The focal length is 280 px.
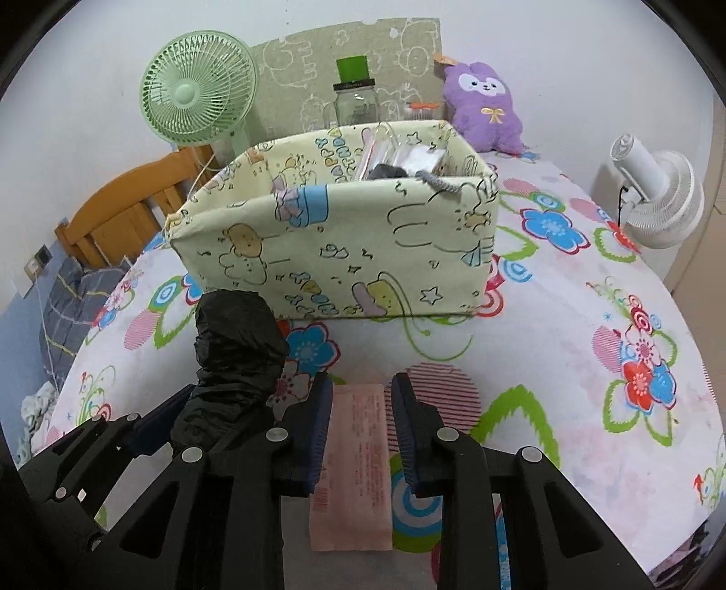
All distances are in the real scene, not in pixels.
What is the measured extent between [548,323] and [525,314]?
0.02m

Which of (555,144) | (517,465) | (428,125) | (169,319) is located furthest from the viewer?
(555,144)

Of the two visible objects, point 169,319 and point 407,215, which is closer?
point 407,215

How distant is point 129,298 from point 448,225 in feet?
1.24

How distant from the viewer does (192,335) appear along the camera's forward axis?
0.694 ft

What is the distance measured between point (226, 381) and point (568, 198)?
16.37 inches

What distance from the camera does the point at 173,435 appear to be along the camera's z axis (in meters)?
0.10

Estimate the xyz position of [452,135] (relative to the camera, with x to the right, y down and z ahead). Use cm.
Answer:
(6.9, -13.2, 17.3)

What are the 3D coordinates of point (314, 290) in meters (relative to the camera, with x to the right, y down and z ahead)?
(-0.029, -0.013, 0.170)

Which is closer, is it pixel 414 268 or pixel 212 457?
pixel 212 457

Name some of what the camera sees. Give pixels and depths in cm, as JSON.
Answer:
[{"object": "bin", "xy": [345, 254], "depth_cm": 14.8}, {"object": "flat pink packet", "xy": [356, 454], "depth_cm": 12.8}, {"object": "black bag", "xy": [236, 336], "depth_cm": 12.5}]

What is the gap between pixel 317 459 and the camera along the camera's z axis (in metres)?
0.08

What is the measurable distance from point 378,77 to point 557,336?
0.57m

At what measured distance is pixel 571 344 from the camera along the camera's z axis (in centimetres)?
14.9

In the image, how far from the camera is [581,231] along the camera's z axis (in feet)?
0.74

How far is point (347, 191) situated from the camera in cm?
11.8

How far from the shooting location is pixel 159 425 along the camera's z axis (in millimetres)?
105

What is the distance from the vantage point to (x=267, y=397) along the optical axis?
0.432 feet
